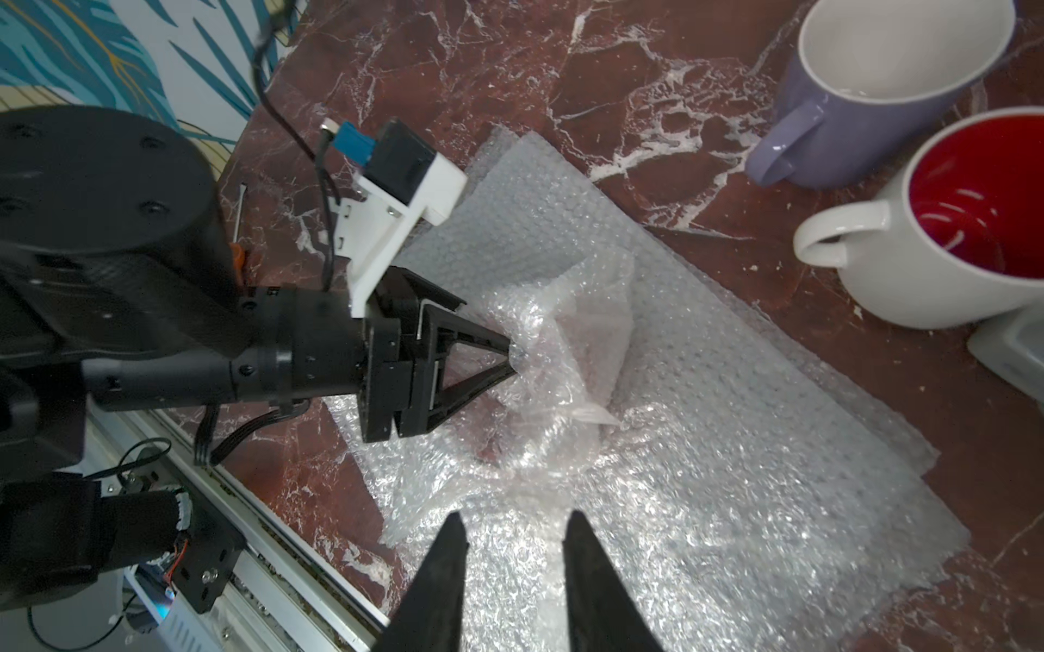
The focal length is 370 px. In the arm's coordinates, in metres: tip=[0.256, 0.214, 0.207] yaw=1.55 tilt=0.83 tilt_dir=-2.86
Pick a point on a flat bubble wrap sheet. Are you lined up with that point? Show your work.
Flat bubble wrap sheet: pixel (735, 452)
Going straight down, the gripper lands at: (595, 480)
Gap right in the image: about 0.094 m
Gap up in the image: about 0.019 m
Image right, in the arm's axes = (cos(yaw), sin(yaw)) = (cos(1.55), sin(1.55)) = (0.021, 1.000)
Image up, in the arm's axes = (-sin(yaw), cos(yaw)) = (-1.000, 0.021)
Move = gap right * image right + gap up * image up = 0.094 * (0.021, 1.000) + 0.019 * (-1.000, 0.021) = (-0.017, 0.094) m
Target = tip + move = (0.256, 0.214) + (-0.017, 0.094) = (0.239, 0.308) m
Distance to move = sqrt((-0.017)^2 + 0.094^2) = 0.096 m
Lined up (within 0.02 m)? 0.096 >= 0.02, so no
